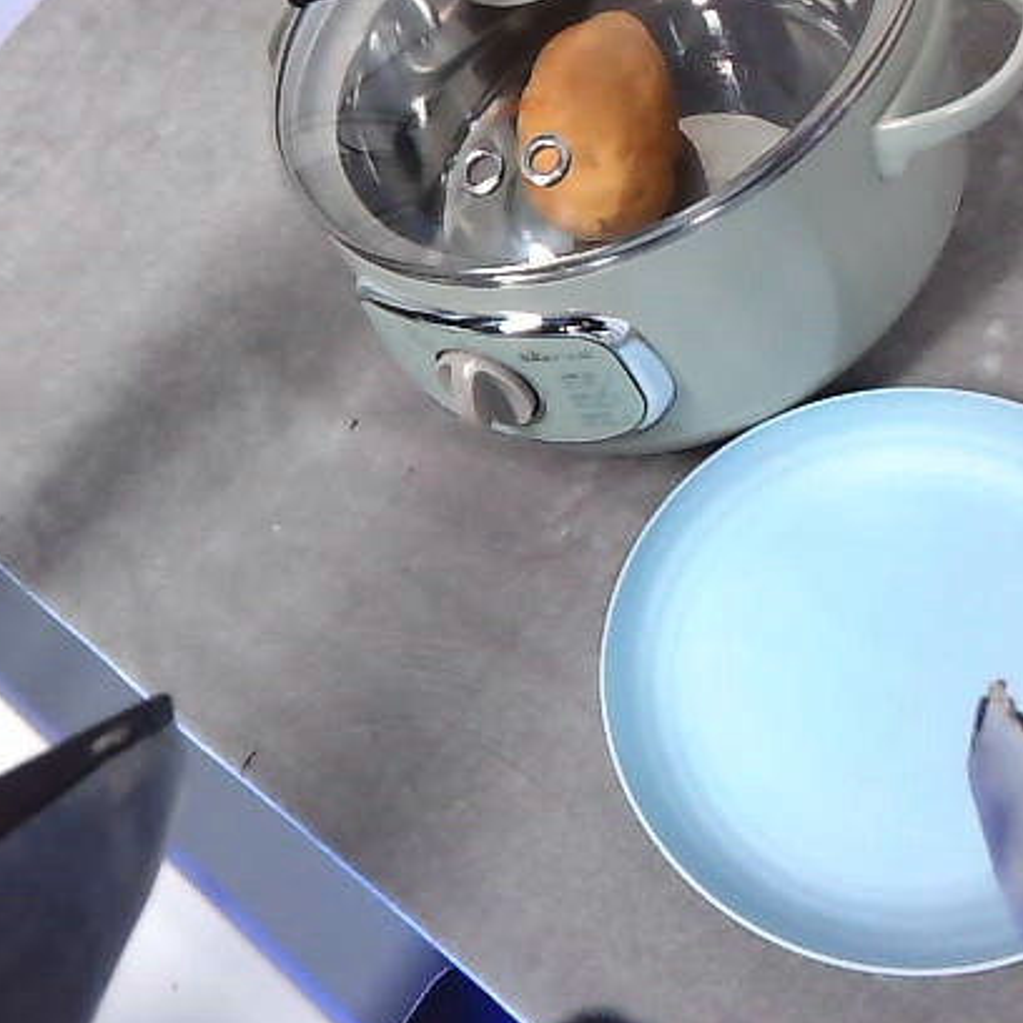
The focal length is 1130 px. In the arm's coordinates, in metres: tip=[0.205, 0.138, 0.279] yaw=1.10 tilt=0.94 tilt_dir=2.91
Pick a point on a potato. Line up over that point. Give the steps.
Potato: pixel (600, 129)
Spot straight below the gripper: (832, 1014)
Offset right in the picture: about -0.042 m
Offset up in the picture: about 0.286 m
Picture right, in the arm's axes = (cos(yaw), sin(yaw)) = (cos(1.10), sin(1.10)) = (0.454, 0.891)
Picture up, in the arm's axes = (-sin(yaw), cos(yaw)) = (-0.891, 0.454)
Move = offset right * picture right + offset up * picture up = -0.042 * (0.454, 0.891) + 0.286 * (-0.891, 0.454) = (-0.274, 0.092) m
New position = tip + move = (0.205, 0.138) + (-0.274, 0.092) = (-0.069, 0.230) m
Length of the move = sqrt((-0.274)^2 + 0.092^2) = 0.289 m
Already lined up (within 0.02 m)? 0.289 >= 0.02, so no
